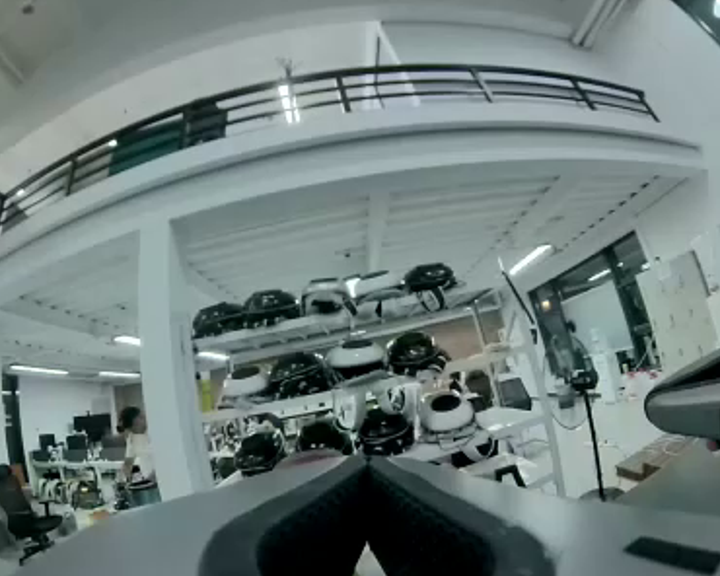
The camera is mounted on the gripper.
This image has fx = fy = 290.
The estimated depth of the spot at (298, 388) from the camera is 1.5 meters.
Of the spot at (479, 129) and the spot at (174, 80), the camera is farther from the spot at (174, 80).
The camera is separated from the spot at (415, 113) by 1.8 meters.
The spot at (436, 47) has a depth from the camera of 2.6 meters.
Measured point to point, the spot at (166, 409) and the spot at (174, 80) are 3.6 meters apart.
